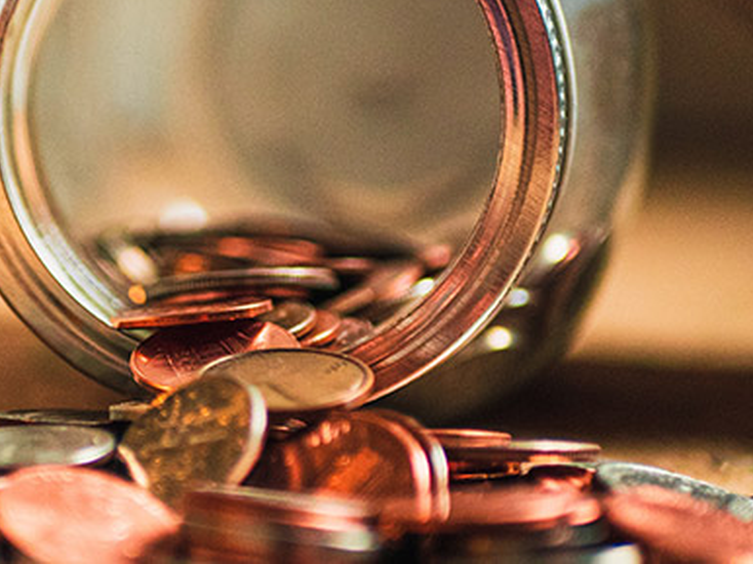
> Sanity check: how long is the copper penny at [363, 463] really? No need to be exact. Reply in plain English.
It's 2 centimetres long.
> For this image, determine the depth of the gold coin at [196, 438]. No need to be exact. Reply in plain English.
22 centimetres.
> How much distance separates the camera from the copper penny at [363, 463]? No need to be exact. Reply in plain English.
I'd estimate 21 centimetres.
